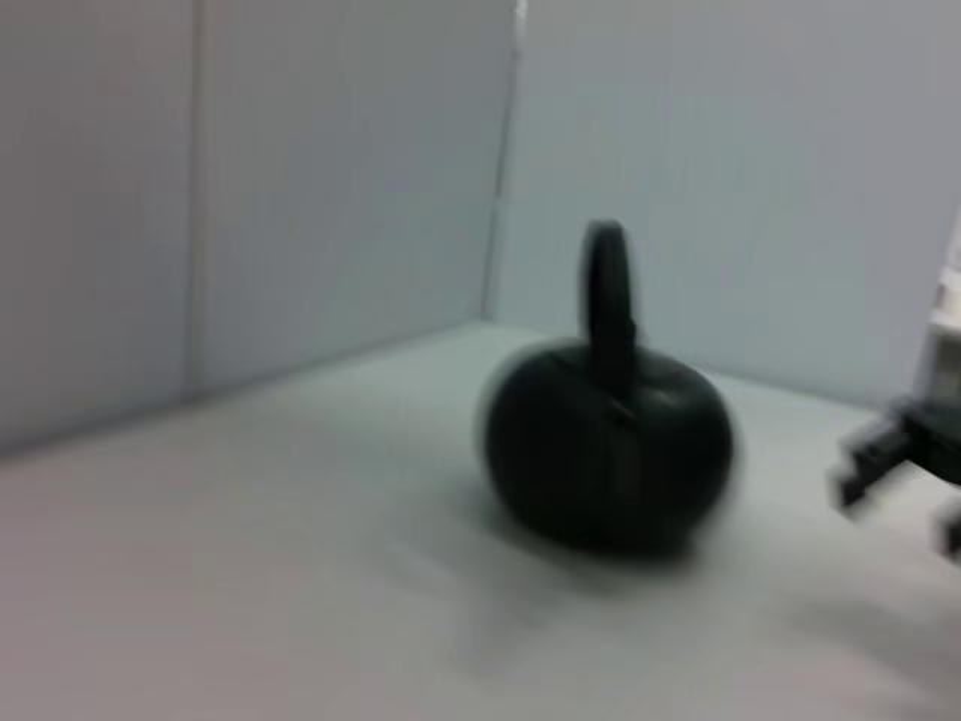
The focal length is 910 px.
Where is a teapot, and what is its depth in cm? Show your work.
Location: (607, 445)
Opposite edges: (533, 353), (730, 467)
Size in pixels = sqrt((730 - 533)^2 + (467 - 353)^2) = 228 px
True size ≈ 11.1 cm
Depth = focal length * true size / size in pixels = 910 * 11.1 / 228 = 44.3 cm
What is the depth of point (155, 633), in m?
0.344
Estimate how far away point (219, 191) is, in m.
0.566
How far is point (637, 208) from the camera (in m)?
0.851
